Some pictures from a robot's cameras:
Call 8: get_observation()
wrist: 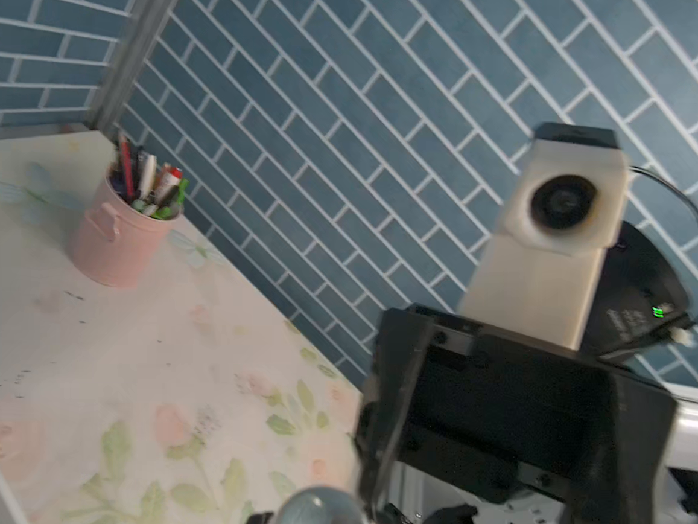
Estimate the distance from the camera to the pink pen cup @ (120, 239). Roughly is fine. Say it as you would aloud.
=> forty-four centimetres
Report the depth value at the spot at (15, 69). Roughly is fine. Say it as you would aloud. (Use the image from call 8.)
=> fifty-one centimetres
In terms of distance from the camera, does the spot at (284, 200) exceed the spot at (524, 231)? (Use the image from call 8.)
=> yes
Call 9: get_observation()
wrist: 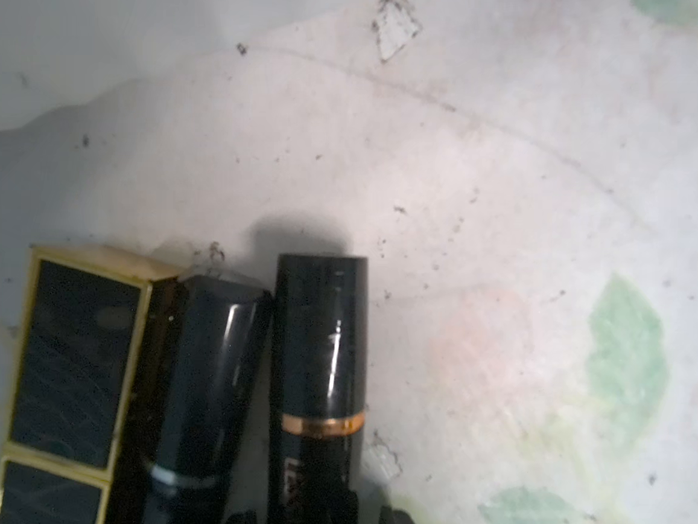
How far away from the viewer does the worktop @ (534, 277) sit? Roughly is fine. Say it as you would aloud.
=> nine centimetres
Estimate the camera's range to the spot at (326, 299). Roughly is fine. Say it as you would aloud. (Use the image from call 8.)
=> seventy-three centimetres
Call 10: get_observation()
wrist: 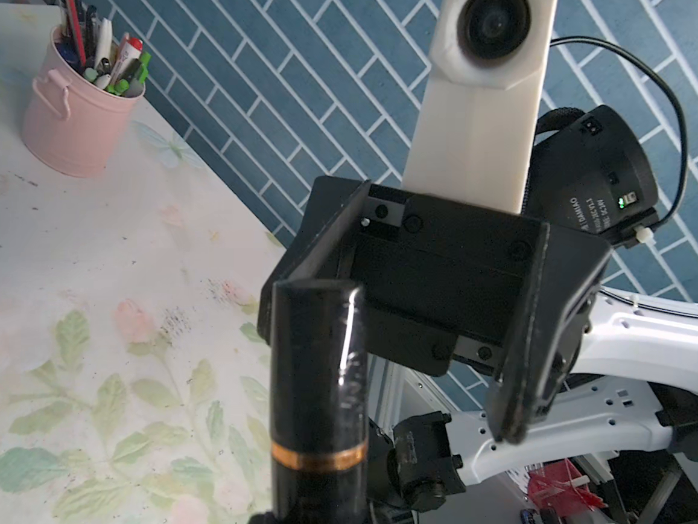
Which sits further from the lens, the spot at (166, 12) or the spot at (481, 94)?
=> the spot at (166, 12)
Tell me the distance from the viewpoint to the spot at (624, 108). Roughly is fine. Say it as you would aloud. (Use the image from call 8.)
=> fifty-seven centimetres
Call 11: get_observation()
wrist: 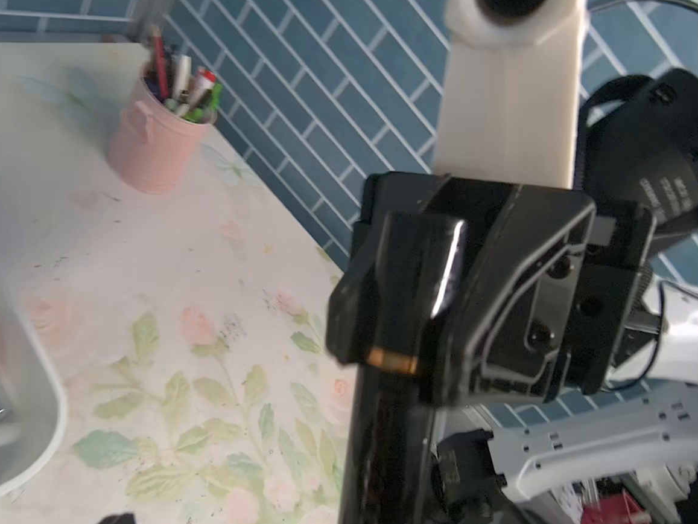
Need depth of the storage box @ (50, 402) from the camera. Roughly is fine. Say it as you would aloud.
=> twenty-six centimetres
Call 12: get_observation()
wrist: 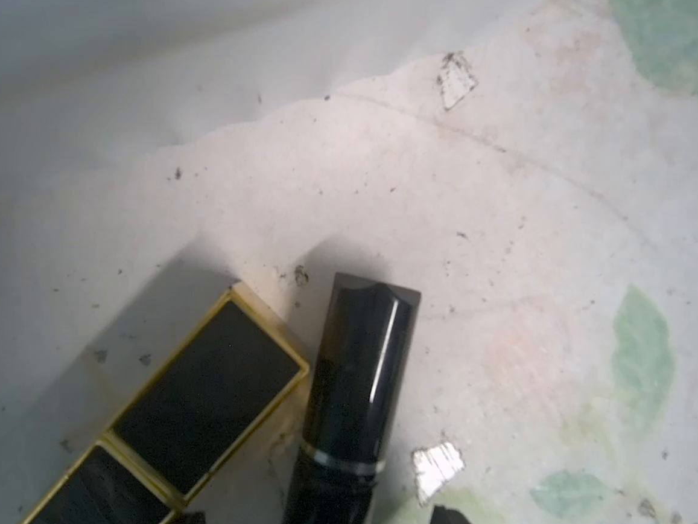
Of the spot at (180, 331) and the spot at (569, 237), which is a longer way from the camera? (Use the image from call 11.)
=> the spot at (180, 331)
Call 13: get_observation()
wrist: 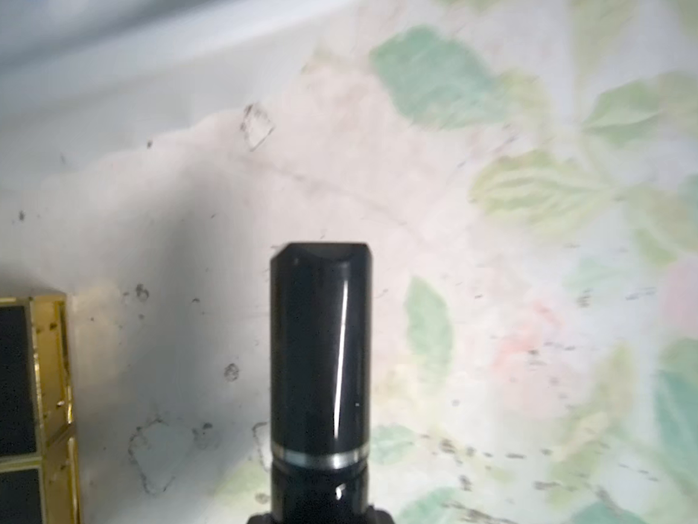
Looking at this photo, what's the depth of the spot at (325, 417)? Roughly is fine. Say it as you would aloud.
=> seven centimetres
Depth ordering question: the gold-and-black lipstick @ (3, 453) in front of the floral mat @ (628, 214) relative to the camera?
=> yes
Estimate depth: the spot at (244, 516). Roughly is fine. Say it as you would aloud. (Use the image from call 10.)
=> thirty-eight centimetres
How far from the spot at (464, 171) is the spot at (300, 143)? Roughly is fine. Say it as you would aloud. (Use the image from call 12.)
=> four centimetres
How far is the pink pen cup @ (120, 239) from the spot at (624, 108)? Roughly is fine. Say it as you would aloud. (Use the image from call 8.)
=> sixty-five centimetres
